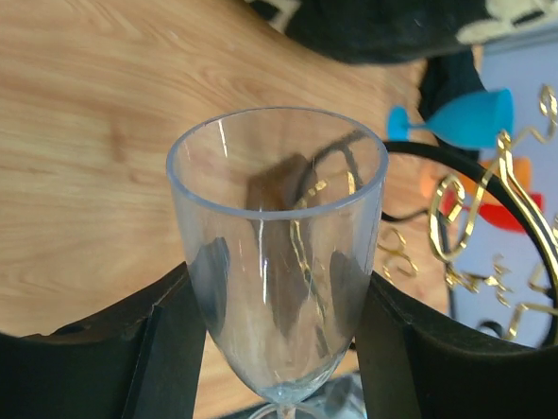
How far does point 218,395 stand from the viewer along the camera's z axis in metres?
0.417

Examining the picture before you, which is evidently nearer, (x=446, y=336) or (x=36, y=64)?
(x=446, y=336)

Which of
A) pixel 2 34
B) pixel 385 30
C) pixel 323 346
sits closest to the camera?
pixel 323 346

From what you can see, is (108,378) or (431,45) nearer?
(108,378)

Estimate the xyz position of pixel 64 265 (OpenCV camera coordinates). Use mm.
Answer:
(-175, 45, 299)

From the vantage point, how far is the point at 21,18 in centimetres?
26.7

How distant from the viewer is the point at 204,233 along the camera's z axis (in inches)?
3.34

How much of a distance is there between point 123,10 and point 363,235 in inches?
12.69

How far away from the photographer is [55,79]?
284mm

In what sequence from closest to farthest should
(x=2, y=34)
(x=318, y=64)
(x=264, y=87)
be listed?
1. (x=2, y=34)
2. (x=264, y=87)
3. (x=318, y=64)

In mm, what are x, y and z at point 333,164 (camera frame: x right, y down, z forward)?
(17, -14, 117)

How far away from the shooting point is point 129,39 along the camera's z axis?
320mm

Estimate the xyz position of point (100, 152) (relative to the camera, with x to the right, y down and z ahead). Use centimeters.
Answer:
(-15.0, -4.8, 31.1)

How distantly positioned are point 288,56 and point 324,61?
0.066 m

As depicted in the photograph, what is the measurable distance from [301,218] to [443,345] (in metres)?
0.035

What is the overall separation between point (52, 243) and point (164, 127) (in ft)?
0.456

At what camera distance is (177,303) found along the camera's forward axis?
0.098 m

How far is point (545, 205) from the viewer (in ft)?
2.533

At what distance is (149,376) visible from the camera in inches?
3.08

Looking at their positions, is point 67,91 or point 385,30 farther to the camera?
point 385,30

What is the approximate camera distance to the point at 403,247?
0.665 meters

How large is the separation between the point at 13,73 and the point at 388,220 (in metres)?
0.541

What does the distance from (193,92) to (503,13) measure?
10.62 inches
